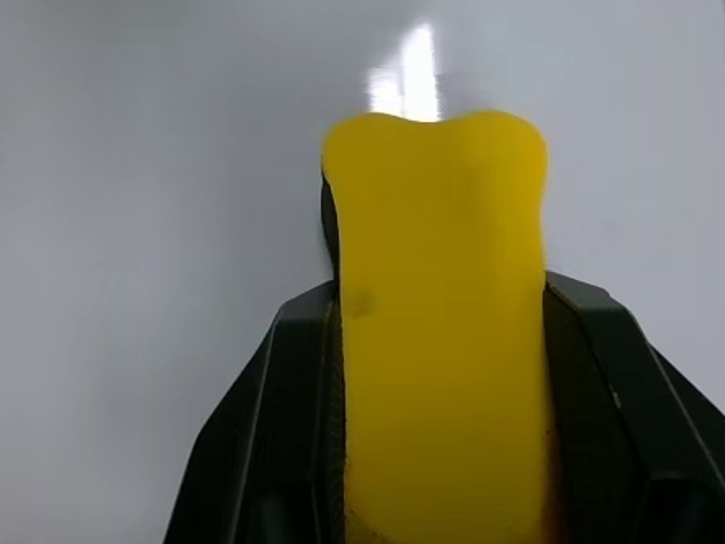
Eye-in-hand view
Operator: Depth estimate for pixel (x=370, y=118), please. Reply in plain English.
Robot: The depth of pixel (x=370, y=118) is 3.9 inches.
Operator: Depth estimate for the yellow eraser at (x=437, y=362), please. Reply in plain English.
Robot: The depth of the yellow eraser at (x=437, y=362) is 3.4 inches.
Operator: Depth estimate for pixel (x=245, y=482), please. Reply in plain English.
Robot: The depth of pixel (x=245, y=482) is 2.4 inches.
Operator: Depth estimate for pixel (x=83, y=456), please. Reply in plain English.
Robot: The depth of pixel (x=83, y=456) is 4.3 inches.
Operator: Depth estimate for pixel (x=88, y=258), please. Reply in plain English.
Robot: The depth of pixel (x=88, y=258) is 4.6 inches.
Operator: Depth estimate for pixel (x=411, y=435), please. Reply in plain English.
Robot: The depth of pixel (x=411, y=435) is 3.3 inches.
